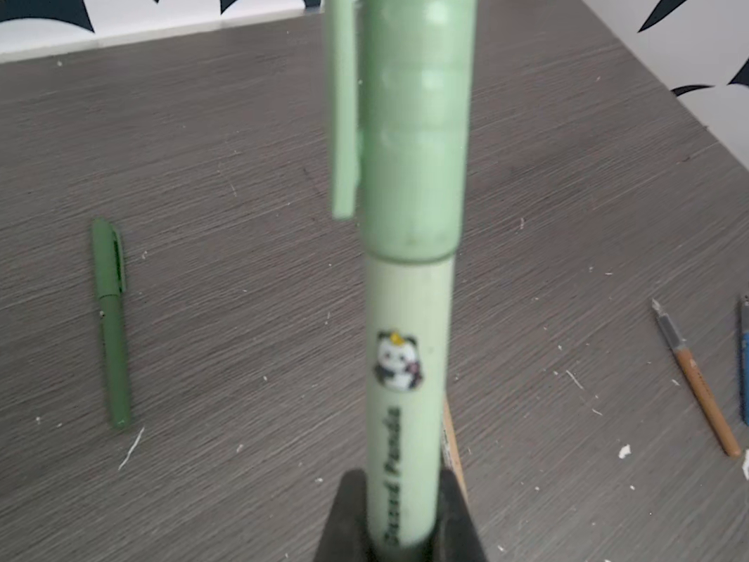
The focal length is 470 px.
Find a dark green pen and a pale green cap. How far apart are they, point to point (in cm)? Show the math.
Dark green pen: at (110, 325), depth ≈ 30.6 cm
Pale green cap: at (421, 47), depth ≈ 5.3 cm
Offset across the image ≈ 20.3 cm
Depth offset = 30.6 − 5.3 = 25.3 cm
Straight-line distance = √(offset across the image² + depth offset²) = √(20.3² + 25.3²) = 32.4 cm
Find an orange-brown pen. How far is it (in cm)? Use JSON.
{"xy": [695, 385], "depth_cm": 38.8}
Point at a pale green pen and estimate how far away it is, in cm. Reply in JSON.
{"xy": [409, 354], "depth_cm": 6.3}
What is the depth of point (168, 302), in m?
0.332
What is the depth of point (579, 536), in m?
0.315
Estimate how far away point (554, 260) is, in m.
0.429
